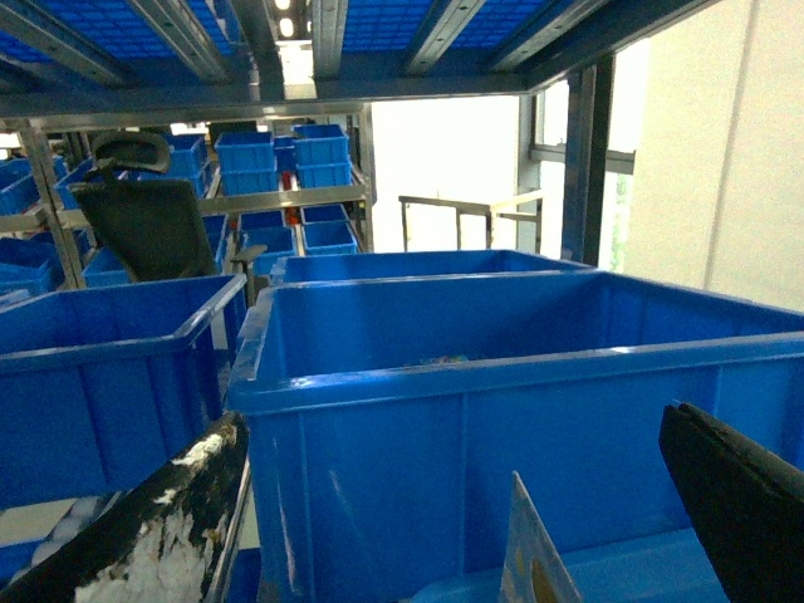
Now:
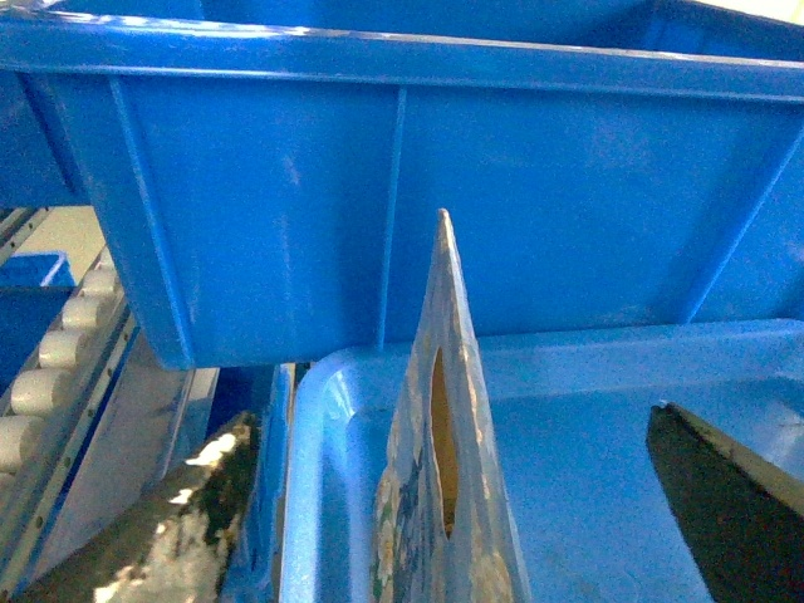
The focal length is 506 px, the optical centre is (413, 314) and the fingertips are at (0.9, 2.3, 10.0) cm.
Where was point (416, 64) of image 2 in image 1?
[473, 380]
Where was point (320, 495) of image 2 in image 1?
out of view
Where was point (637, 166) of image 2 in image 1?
[619, 415]
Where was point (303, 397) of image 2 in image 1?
out of view
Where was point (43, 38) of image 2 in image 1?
[271, 396]
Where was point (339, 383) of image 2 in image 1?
out of view
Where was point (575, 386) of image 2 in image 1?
[639, 591]
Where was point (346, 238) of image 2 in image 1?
[432, 496]
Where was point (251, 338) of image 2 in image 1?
[361, 579]
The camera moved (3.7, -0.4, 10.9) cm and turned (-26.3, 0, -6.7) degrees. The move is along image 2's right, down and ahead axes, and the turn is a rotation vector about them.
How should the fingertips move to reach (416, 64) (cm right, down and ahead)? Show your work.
In image 1: (473, 380)
Lens distortion: small
Corrected for the turn = (473, 380) rotated by (26.3, 0, 6.7) degrees = (481, 149)
Parallax in y = 149 - 64 = 85 px
Pixels from centre = 149 - 314 = -165 px
Depth = (focal length * move down - pixels from centre * move ahead) / parallax = (506 * (-0.4) - (-165) * 10.9) / 85 = (-202.4 - (-1798.5)) / 85 = 1596.1 / 85 = 18.8 cm
Right of the camera = (x - centre x) * depth / focal length = (416 - 413) * 18.8 / 506 = 0.1 cm
Down from the camera = (y - centre y) * depth / focal length = (64 - 314) * 18.8 / 506 = -9.3 cm
Offset = (right, down, depth) - fingertips = (0.1, -9.3, 18.8) - (0.9, 2.3, 10.0) = (-0.8, -11.6, 8.8) cm
Between the fingers? no
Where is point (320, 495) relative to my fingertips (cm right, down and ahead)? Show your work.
In image 1: out of view, so can't triangulate
Depth by eye: about 21.6 cm
Right of the camera = (x - centre x) * depth / focal length = (320 - 413) * 21.6 / 506 = -4.0 cm
Down from the camera = (y - centre y) * depth / focal length = (495 - 314) * 21.6 / 506 = 7.7 cm
Offset = (right, down, depth) - fingertips = (-4.0, 7.7, 21.6) - (0.9, 2.3, 10.0) = (-4.9, 5.4, 11.6) cm
Between the fingers? no
